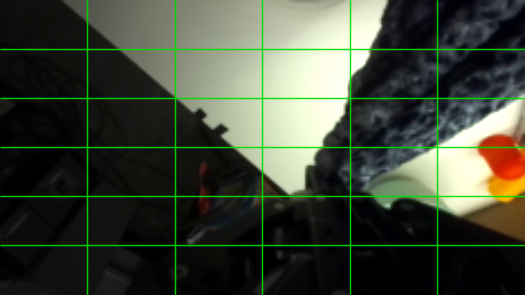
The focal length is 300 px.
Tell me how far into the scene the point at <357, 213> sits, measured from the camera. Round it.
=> 11 centimeters
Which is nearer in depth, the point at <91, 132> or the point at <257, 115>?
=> the point at <257, 115>
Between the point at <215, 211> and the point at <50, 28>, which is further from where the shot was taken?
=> the point at <50, 28>
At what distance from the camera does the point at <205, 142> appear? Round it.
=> 158 centimeters
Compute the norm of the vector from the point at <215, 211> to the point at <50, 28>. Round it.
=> 112 centimeters
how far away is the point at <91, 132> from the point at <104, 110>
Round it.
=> 22 centimeters
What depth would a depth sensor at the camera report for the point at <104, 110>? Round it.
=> 154 centimeters
